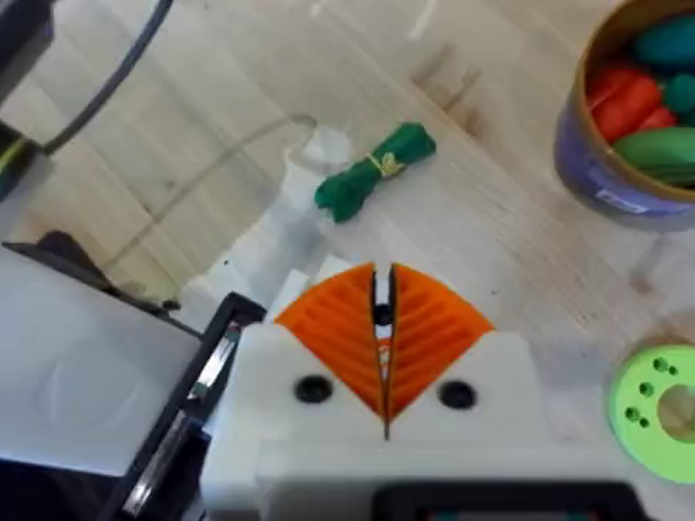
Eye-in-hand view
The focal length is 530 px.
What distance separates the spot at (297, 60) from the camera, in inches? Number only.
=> 17
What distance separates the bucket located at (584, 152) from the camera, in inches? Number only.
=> 13
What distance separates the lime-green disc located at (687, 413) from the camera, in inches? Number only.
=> 14
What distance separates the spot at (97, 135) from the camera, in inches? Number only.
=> 18
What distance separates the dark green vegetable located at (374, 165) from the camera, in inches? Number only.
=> 16
